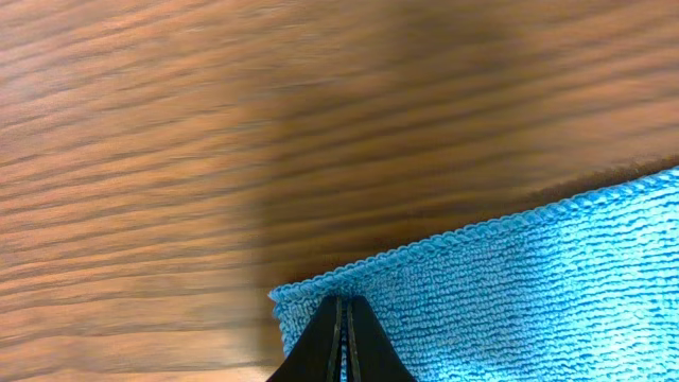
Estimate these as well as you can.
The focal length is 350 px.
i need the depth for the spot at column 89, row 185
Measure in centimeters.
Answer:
11.0 centimeters.
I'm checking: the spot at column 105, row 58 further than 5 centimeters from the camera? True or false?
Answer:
True.
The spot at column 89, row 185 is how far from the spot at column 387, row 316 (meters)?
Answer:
0.102 meters.
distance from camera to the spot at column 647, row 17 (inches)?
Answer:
3.3 inches.
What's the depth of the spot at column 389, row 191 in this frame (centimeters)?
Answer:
9.6 centimeters.
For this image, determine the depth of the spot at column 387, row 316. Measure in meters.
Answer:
0.095 meters.
